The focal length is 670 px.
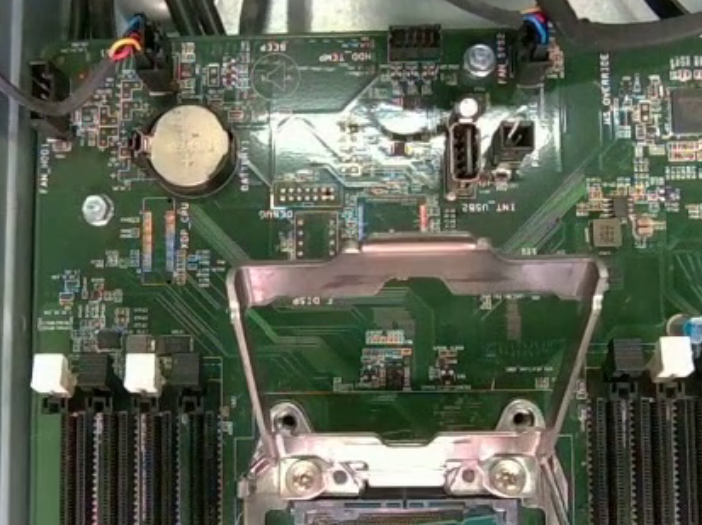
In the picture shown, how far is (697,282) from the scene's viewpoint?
0.523ft

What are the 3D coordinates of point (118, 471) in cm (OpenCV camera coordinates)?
(-5.5, 4.9, 15.5)

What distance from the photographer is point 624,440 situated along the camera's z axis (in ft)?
0.50

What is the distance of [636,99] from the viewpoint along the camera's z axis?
167 mm

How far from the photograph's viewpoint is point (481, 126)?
0.549 ft

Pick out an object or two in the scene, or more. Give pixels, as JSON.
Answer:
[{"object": "cpu cover", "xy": [418, 262]}]

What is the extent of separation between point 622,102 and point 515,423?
0.08m

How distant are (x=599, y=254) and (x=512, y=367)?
3.5cm

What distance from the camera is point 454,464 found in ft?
0.49

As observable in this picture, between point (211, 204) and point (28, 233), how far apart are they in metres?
0.05

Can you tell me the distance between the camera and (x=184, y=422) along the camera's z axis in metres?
0.16

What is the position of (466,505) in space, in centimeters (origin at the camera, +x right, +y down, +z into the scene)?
(2.6, 5.6, 14.9)

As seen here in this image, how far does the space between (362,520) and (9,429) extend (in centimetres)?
8.5

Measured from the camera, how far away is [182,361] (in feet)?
0.47

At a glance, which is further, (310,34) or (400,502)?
(310,34)

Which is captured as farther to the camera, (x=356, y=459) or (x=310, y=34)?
(x=310, y=34)

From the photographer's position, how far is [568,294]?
15.9 centimetres
